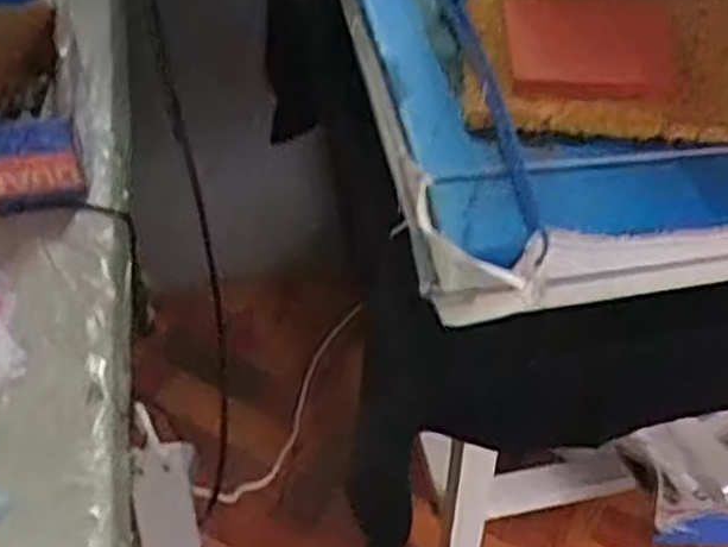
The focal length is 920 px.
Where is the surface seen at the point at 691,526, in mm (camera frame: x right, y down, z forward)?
(396, 305, 1066)

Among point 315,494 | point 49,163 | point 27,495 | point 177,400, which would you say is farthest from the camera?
point 177,400

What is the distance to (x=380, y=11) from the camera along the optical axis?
556 mm

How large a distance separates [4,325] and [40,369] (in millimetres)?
50

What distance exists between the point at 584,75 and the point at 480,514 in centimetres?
85.8

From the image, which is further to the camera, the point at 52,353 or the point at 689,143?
the point at 52,353

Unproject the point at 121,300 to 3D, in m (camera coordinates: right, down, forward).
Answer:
(-0.178, 0.020, 0.704)

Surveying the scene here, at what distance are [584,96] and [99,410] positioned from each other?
37.0cm

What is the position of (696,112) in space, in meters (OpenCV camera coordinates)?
(0.175, -0.085, 0.472)

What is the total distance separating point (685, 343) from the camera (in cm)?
51.5

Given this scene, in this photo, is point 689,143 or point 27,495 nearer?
point 689,143

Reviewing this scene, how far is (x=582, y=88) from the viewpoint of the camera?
0.48 metres

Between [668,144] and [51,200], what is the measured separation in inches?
19.20

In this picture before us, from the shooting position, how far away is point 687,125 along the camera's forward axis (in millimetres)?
468

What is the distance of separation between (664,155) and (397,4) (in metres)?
0.19

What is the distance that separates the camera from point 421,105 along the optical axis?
488mm

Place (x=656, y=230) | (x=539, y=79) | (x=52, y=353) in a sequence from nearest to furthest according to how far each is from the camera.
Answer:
1. (x=656, y=230)
2. (x=539, y=79)
3. (x=52, y=353)

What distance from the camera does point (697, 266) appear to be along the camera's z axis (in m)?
0.46

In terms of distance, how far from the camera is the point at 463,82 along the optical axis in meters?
0.50

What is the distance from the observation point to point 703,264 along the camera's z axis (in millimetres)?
458

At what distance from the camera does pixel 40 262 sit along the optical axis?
712 millimetres

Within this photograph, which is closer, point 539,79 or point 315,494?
point 539,79
